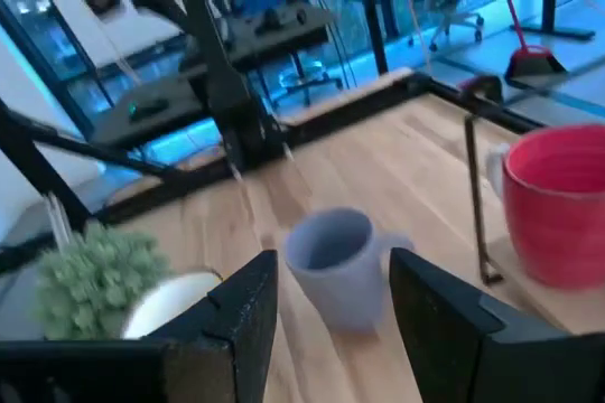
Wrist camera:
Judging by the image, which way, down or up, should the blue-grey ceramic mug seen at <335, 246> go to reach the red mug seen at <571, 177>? up
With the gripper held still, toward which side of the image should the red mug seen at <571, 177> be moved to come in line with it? left
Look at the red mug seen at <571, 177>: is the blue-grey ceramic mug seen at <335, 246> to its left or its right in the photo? left
